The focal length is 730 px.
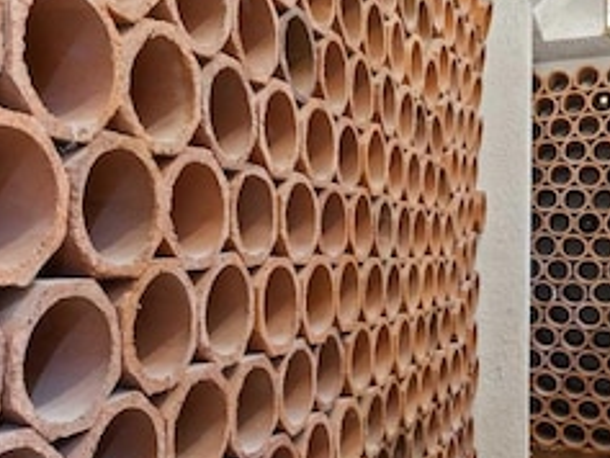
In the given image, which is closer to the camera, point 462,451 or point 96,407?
point 96,407

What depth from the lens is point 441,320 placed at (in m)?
1.95

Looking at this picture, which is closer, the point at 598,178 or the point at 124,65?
the point at 124,65

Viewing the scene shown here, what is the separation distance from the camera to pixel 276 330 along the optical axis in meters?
1.08

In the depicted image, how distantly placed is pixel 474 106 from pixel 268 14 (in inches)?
52.8

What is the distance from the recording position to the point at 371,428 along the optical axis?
146cm

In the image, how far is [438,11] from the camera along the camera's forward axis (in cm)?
187

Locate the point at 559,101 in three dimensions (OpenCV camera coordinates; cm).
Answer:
(135, -67, 386)

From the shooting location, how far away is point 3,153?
2.05 feet

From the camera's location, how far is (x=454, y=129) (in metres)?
2.03

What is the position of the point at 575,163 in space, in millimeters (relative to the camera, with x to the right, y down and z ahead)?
(1413, -336, 3793)

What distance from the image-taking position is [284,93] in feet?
3.55

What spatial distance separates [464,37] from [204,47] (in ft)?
4.59

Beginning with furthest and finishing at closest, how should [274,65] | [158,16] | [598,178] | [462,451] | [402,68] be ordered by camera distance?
[598,178]
[462,451]
[402,68]
[274,65]
[158,16]

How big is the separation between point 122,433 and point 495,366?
176 centimetres

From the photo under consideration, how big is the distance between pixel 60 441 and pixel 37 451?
0.18 ft

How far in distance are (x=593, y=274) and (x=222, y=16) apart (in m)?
3.34

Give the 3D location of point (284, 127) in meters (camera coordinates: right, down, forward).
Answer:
(-0.03, -0.15, 1.10)

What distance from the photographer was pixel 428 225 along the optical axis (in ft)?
5.93

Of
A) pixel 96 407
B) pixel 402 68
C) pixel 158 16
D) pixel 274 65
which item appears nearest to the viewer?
pixel 96 407

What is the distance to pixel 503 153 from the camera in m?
2.33

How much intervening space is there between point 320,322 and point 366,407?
29cm

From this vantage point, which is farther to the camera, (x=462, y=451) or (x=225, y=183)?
(x=462, y=451)
